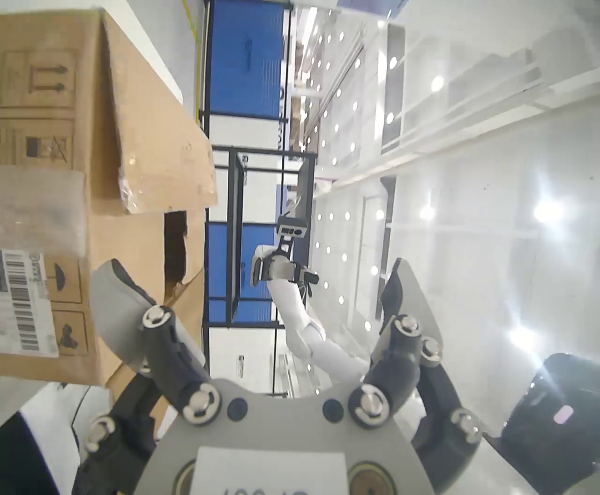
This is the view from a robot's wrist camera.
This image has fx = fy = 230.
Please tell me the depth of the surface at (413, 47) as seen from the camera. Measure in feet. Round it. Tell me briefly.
12 feet, roughly.
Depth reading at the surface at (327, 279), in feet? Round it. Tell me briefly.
Somewhere near 21 feet.
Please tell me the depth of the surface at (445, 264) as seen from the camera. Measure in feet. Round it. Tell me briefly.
That's 14 feet.
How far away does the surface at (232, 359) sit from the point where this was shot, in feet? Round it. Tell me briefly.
About 11 feet.
